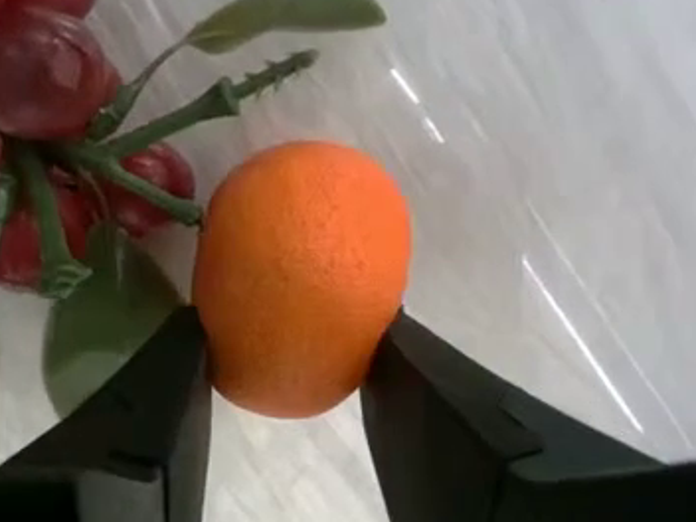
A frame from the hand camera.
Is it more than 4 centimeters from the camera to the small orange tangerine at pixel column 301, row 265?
yes

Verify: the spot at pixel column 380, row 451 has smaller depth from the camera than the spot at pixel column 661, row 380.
yes

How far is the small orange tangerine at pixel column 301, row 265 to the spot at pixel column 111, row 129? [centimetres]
3.5

